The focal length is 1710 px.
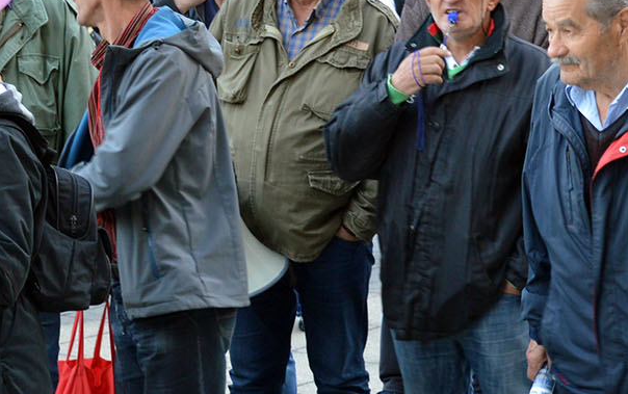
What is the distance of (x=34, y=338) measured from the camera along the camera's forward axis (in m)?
4.29

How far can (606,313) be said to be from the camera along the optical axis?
430cm

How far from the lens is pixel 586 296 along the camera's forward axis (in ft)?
14.2

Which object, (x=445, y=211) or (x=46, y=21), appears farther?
(x=46, y=21)

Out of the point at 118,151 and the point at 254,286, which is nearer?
the point at 118,151

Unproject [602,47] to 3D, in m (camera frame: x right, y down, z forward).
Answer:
(0.72, -0.37, 4.31)

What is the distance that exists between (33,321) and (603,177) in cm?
147

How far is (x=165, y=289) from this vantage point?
469 centimetres

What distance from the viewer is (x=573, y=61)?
4.32 metres

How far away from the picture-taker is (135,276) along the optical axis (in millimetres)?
4749

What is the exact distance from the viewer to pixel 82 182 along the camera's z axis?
14.3ft

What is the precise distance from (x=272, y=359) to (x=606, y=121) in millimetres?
1983

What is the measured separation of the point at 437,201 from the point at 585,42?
982 millimetres

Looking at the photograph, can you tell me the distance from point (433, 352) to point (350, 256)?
0.65 m

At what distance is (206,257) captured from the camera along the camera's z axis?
4.80 metres

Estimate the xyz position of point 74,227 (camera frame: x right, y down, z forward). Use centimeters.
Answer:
(-61, 8, 434)

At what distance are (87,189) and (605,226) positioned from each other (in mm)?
1302

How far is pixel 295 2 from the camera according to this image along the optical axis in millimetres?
5955

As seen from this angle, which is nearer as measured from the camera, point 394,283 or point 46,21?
point 394,283

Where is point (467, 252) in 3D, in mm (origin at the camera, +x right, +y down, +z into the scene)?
(452, 163, 5091)

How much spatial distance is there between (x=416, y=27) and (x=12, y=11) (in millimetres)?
1735
